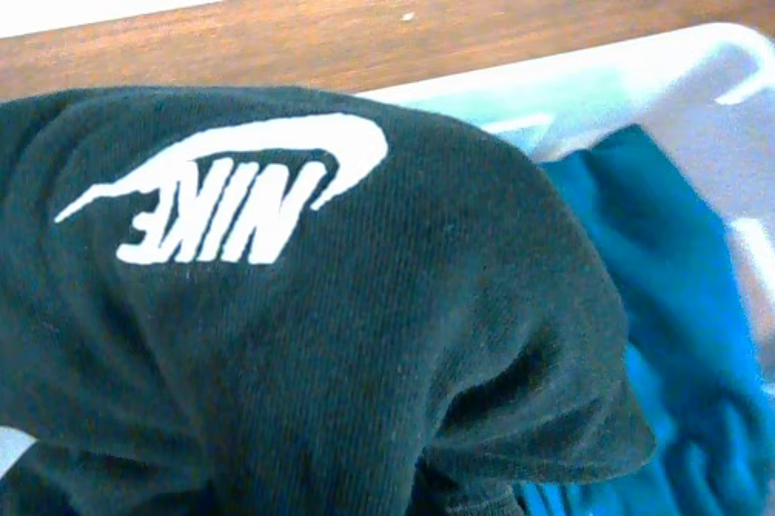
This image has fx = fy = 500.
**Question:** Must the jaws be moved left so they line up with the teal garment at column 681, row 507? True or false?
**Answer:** False.

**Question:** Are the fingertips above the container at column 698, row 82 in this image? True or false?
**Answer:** False.

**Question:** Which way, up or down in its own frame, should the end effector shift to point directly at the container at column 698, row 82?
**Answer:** For pointing at the container at column 698, row 82, the required vertical shift in the gripper's frame is up.

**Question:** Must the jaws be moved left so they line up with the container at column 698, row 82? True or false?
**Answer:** False.

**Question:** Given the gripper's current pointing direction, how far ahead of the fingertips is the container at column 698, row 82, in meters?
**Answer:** The container at column 698, row 82: 0.214 meters.

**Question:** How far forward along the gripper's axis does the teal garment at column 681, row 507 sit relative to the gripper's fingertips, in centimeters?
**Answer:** It's 9.7 centimeters.

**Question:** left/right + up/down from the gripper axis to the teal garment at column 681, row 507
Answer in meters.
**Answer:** Move the gripper 0.176 meters to the right and 0.134 meters down.

